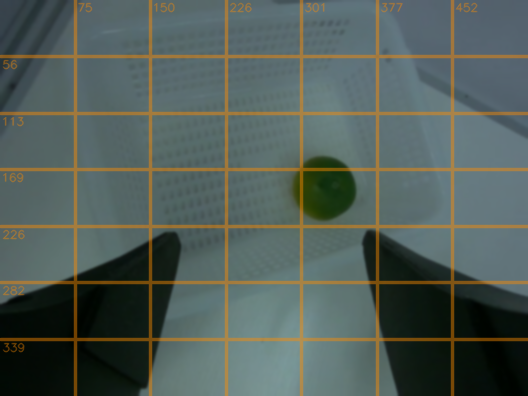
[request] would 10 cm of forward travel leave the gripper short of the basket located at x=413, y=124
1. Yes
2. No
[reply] 1. Yes
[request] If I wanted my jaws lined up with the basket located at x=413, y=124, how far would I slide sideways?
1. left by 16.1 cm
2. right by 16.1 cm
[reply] 2. right by 16.1 cm
